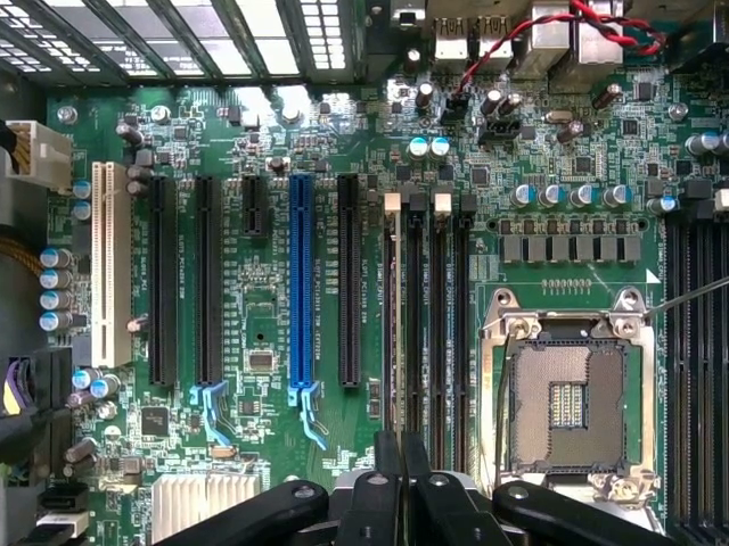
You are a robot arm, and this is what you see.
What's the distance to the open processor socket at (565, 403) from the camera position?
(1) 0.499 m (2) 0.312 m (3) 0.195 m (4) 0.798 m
(3) 0.195 m
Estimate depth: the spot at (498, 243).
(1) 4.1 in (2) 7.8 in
(2) 7.8 in
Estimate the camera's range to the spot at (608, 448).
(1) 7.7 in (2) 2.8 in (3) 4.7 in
(1) 7.7 in
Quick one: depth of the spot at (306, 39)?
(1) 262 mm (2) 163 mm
(2) 163 mm
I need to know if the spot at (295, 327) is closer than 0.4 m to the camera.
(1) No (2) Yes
(2) Yes
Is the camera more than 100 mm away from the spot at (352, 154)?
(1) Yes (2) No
(1) Yes
